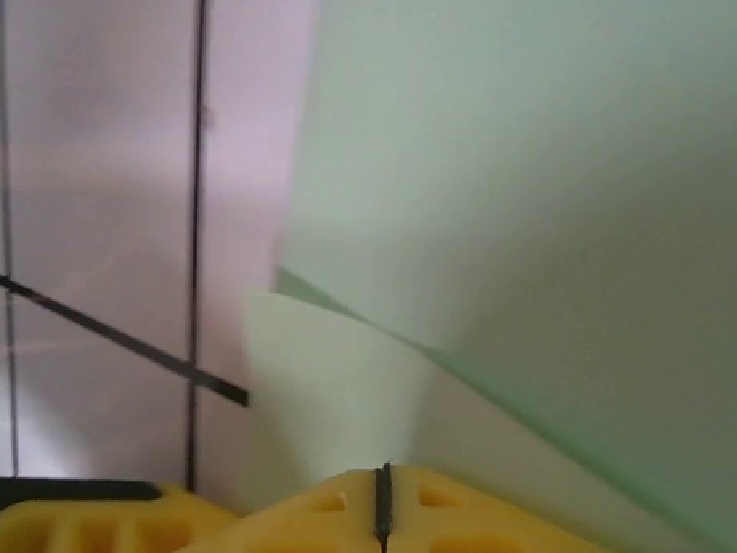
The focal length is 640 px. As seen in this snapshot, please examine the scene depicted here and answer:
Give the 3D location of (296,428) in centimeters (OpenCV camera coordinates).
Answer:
(-1.4, 2.9, 12.3)

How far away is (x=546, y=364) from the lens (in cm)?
8.9

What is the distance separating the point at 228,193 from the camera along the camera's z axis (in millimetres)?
128

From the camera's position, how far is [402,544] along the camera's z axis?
6.9 cm

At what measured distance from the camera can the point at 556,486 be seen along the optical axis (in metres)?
0.090

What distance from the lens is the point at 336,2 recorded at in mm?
105

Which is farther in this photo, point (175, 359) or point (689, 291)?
point (175, 359)

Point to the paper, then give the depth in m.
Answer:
[628,167], 0.079 m

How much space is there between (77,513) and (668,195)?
115 millimetres

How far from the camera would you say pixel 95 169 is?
0.161 m

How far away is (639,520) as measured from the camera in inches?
3.26

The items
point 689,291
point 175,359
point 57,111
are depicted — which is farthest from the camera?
point 57,111

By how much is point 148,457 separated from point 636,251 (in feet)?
0.428

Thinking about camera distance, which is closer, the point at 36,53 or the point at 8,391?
the point at 36,53

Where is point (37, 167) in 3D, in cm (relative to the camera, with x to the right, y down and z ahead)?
(-9.5, -3.1, 18.2)

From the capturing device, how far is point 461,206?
94 millimetres

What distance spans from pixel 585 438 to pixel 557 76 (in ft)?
0.159

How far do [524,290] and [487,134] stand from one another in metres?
0.023
